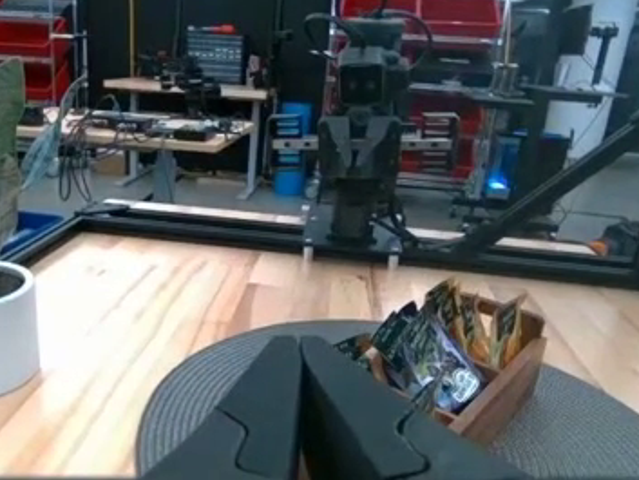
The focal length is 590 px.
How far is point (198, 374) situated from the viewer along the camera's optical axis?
456mm

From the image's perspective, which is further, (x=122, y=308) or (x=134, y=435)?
(x=122, y=308)

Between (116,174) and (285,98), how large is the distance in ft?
5.421

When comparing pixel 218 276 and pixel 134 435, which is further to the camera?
pixel 218 276

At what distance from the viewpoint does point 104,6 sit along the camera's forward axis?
457.7 cm

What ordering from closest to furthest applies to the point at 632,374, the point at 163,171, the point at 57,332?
the point at 57,332
the point at 632,374
the point at 163,171

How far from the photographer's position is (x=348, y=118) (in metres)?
0.590

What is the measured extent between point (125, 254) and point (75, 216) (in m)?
0.130

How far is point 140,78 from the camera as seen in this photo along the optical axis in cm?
466.2

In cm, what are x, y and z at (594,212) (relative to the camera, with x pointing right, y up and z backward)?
(181.3, 17.6, -416.2)

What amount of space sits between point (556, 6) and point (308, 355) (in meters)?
5.172

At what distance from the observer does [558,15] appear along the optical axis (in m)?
4.259

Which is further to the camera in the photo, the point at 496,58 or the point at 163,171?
the point at 496,58

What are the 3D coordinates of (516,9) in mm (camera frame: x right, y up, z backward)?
(1411, 1670, -4528)

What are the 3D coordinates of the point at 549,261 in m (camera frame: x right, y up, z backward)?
(0.290, -0.029, -0.789)

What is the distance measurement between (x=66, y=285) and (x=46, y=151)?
24.1 centimetres

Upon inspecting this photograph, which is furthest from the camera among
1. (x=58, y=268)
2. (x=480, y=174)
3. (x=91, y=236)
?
(x=480, y=174)

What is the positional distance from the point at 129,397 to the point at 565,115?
4.328 m

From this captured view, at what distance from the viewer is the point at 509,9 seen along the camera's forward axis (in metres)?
4.460

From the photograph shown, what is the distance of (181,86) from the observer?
4236 millimetres

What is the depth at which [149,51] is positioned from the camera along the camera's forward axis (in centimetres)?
470.2

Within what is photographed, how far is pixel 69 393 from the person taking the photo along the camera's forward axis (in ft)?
1.345

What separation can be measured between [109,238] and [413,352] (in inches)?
19.90
